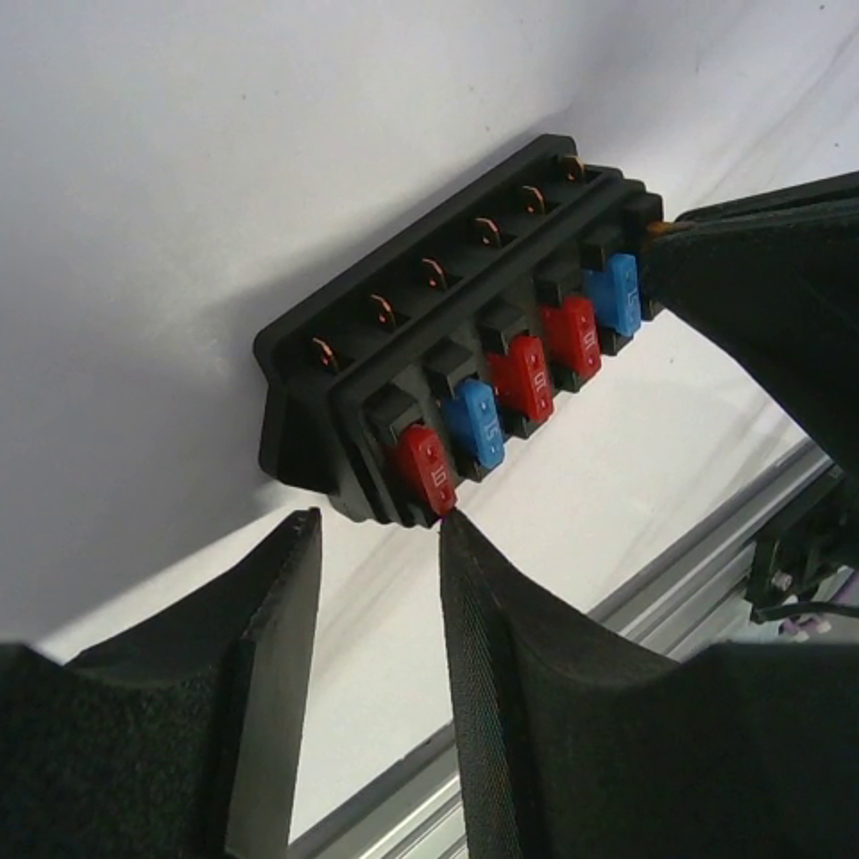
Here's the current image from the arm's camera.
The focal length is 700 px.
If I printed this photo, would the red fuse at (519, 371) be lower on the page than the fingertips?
no
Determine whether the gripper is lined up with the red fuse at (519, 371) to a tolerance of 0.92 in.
no
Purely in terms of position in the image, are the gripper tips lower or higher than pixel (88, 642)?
higher
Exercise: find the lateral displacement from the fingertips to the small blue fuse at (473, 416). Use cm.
2 cm to the right
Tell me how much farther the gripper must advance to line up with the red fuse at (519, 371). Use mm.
14 mm
